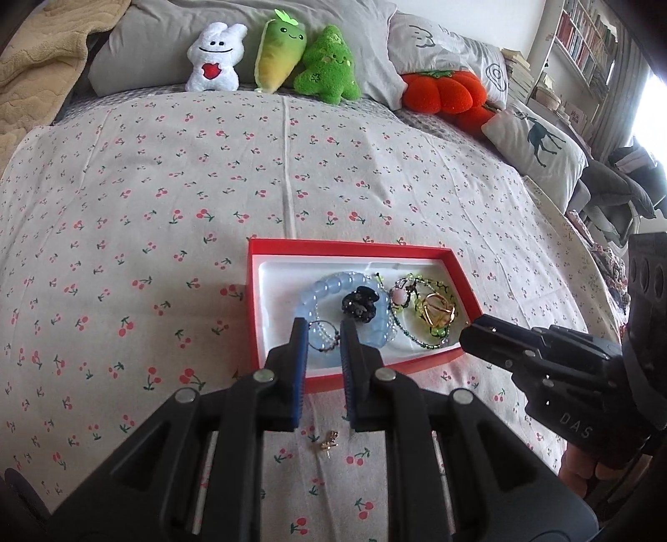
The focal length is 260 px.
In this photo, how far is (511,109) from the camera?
0.612 metres

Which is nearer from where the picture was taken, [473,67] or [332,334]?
[332,334]

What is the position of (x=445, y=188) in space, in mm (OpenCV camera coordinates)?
(208, -126, 388)

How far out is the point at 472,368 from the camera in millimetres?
199

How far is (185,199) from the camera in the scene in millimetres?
228

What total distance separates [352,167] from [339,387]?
0.274 metres

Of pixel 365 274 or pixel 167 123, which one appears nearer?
pixel 365 274

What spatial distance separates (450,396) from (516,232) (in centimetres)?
48.1

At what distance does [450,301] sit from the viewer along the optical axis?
0.652ft

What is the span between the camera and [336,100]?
1.627ft

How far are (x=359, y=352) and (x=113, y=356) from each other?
0.168m

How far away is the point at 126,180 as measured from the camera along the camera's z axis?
0.224 metres

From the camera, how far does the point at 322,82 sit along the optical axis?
454 mm

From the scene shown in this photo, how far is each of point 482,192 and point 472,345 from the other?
0.412 metres

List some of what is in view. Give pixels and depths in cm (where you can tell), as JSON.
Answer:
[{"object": "red box", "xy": [324, 383]}, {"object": "orange pumpkin cushion", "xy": [442, 93], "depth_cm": 60.0}, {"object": "deer pillow", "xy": [542, 142]}, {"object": "blue bead bracelet", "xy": [329, 286]}, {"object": "hoop earring", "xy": [321, 333]}, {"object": "gold ring", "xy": [435, 314]}]

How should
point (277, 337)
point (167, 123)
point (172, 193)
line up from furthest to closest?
point (167, 123)
point (172, 193)
point (277, 337)

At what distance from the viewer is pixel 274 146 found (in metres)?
0.310

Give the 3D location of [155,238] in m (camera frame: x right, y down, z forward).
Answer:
(-0.151, -0.022, 0.197)
